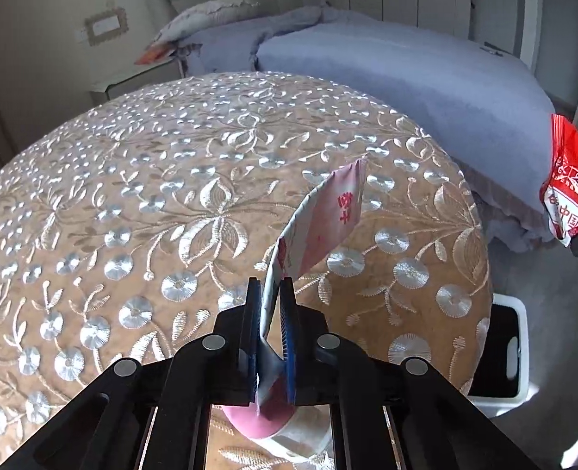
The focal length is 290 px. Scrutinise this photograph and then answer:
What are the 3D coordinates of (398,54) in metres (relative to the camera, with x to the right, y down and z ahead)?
(0.407, -0.633, 0.816)

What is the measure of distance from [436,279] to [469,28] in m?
3.48

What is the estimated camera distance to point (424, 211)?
20.8cm

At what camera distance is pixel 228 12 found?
1197 mm

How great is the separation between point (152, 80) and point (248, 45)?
600mm

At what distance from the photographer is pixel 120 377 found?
5.9cm

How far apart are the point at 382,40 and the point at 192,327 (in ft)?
4.38

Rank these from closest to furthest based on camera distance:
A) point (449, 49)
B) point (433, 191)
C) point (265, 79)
point (433, 191) < point (265, 79) < point (449, 49)

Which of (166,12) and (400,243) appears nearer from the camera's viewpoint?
(400,243)

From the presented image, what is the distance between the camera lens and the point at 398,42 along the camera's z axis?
3.282 feet

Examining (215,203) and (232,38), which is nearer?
(215,203)

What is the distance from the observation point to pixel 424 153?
0.866ft

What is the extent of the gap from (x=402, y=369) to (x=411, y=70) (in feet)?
3.02

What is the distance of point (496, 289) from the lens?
71.9 centimetres

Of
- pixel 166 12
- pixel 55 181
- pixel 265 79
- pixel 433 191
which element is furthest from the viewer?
pixel 166 12

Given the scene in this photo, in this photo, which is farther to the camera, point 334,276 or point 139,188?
point 139,188

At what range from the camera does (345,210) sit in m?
0.15

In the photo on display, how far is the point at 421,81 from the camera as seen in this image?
0.70 meters

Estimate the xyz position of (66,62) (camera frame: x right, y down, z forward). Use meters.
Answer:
(-1.226, -0.951, 1.000)

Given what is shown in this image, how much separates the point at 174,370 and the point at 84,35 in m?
1.85

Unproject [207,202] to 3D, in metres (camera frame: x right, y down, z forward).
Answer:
(-0.068, -0.027, 0.231)

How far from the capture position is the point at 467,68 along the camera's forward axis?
0.77 m

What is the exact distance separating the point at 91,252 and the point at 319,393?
215 mm
